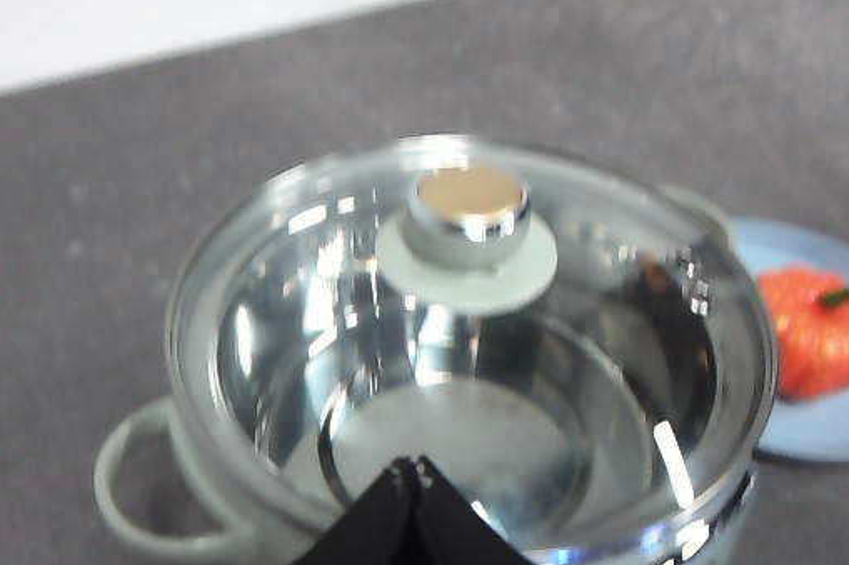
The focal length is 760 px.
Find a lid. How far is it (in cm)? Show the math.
Pixel: (504, 312)
Edge pixels: (171, 309), (773, 371)
Apparent span = sqrt((773 - 171)**2 + (371 - 309)**2) = 605 px
True span ~ 23.7 cm
Depth = focal length * true span / apparent span = 760 * 23.7 / 605 = 29.8 cm
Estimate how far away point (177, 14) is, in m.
0.758
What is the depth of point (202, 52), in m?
0.775
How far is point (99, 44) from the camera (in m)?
0.739
